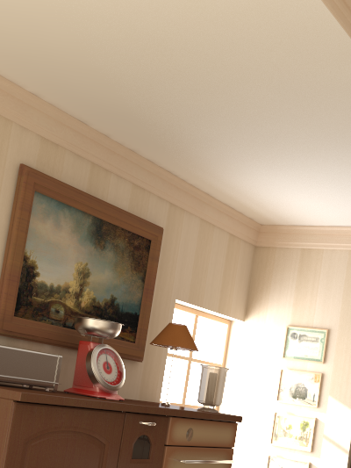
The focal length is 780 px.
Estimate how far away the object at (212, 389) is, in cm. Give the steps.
Edges: (215, 366), (207, 406)
True size: about 20.1 cm
Apparent size = sqrt((215 - 207)^2 + (406 - 366)^2) = 41 px
Distance from the camera = focal length * true size / apparent size = 780 * 20.1 / 41 = 382.4 cm
